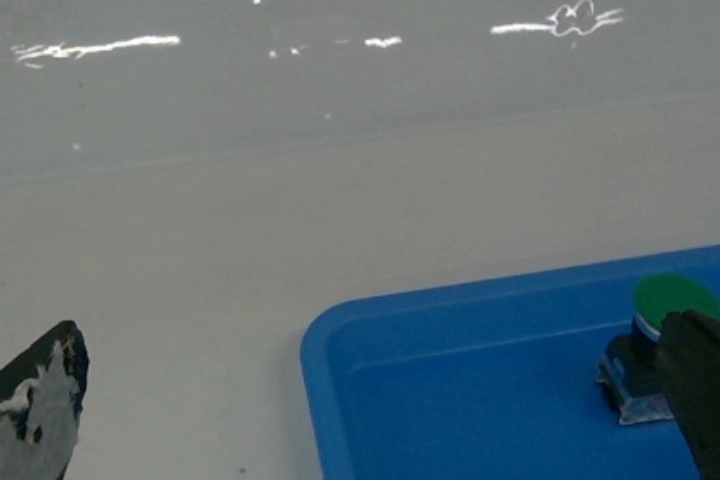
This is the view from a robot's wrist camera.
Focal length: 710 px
How far away is the shallow blue tray from the hand's fingertips?
approx. 27.0 cm
